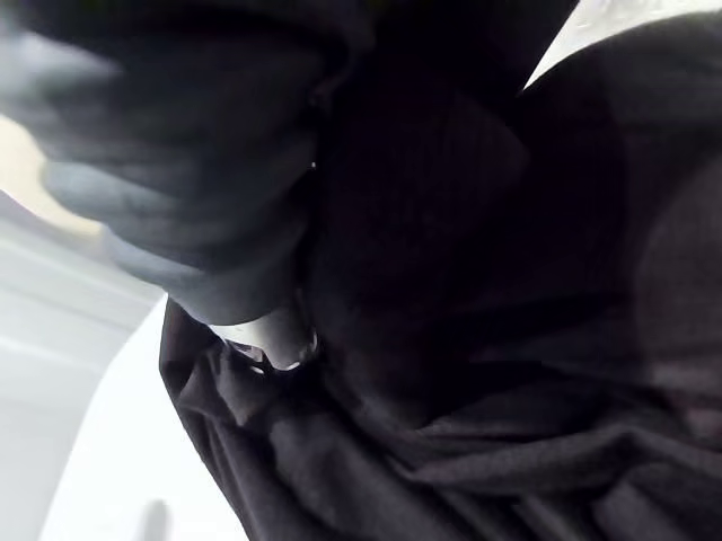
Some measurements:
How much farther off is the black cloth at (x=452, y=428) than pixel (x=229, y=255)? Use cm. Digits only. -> 2.2
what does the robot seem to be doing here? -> it seems to be handling a piece of dark fabric with its gripper.
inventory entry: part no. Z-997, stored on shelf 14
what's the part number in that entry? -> Z-997
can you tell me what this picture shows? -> a close-up of a grey, ridged gripper part with a pale tip pressed against crumpled dark fabric, with a bright white surface behind.
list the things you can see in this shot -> a dark crumpled cloth, a grey ridged gripper part with a pale tip, and a bright white surface.
